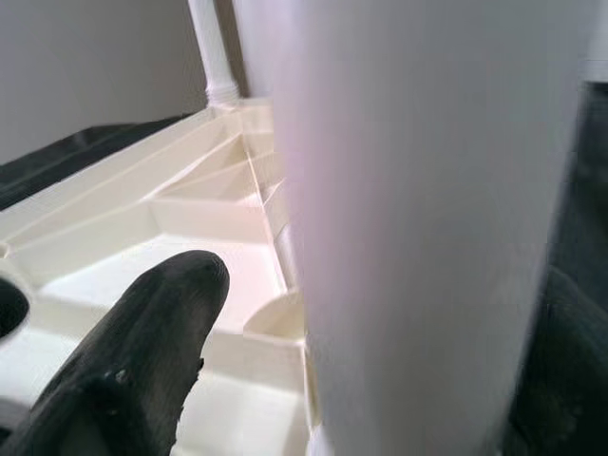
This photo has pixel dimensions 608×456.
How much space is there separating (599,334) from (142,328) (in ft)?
0.24

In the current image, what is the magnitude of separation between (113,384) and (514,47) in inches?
2.68

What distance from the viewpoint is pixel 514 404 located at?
0.06 m

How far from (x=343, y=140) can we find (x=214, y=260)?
2.30 inches

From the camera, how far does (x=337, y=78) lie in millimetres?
43

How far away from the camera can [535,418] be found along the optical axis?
0.208 feet

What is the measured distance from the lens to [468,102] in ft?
0.14

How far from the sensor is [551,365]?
0.203ft

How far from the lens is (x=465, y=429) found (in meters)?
0.06

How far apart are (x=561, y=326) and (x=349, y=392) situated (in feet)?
0.12

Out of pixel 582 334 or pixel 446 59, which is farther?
pixel 582 334

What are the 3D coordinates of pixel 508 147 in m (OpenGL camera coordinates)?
(0.023, 0.008, -0.044)

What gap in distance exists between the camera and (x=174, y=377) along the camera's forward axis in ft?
0.22

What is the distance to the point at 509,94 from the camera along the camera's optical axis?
41 millimetres

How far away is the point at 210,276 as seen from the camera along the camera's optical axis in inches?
3.42

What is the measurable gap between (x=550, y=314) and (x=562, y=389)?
1.1 cm

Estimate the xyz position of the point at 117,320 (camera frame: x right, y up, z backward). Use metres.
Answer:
(-0.031, -0.017, -0.065)

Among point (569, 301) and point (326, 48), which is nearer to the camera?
point (326, 48)

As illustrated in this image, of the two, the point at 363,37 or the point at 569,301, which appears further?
the point at 569,301

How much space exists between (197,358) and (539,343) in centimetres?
6.3

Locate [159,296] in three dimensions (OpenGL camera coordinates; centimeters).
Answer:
(-2.7, -1.4, -7.1)
